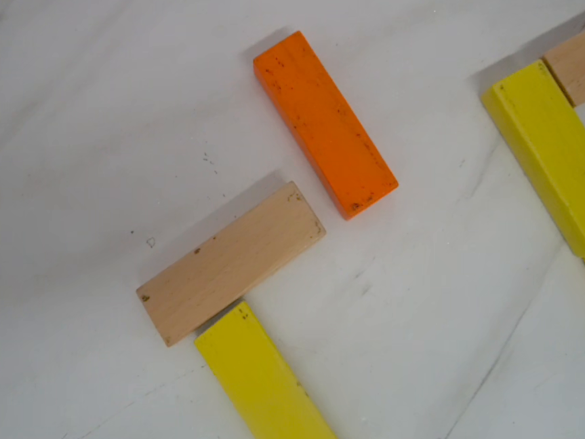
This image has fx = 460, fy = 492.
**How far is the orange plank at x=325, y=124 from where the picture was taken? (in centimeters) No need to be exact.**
It's 22 cm away.

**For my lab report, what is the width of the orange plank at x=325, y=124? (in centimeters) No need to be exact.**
My estimate is 3 cm.

